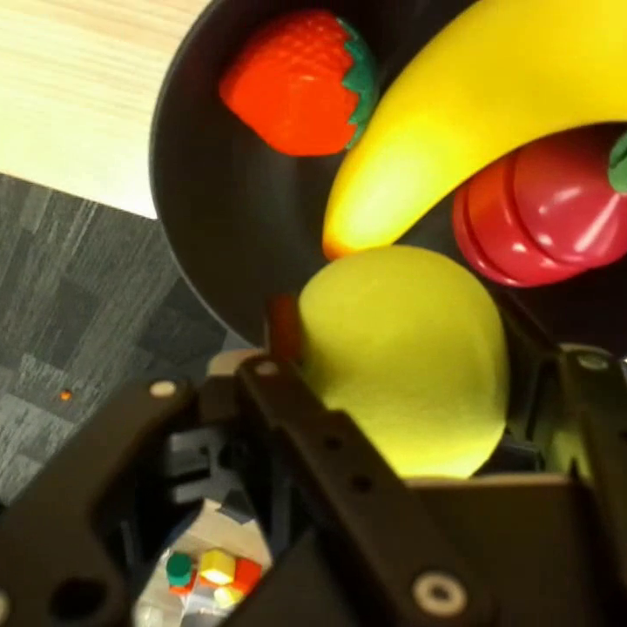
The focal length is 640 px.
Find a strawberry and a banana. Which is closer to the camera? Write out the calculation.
Strawberry: pixel (298, 86), depth ≈ 19.2 cm
Banana: pixel (541, 78), depth ≈ 14.2 cm
Depths: 14.2 < 19.2
Closer to the camera: banana
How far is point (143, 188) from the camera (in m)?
0.287
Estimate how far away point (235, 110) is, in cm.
20.5
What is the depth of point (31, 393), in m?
1.705
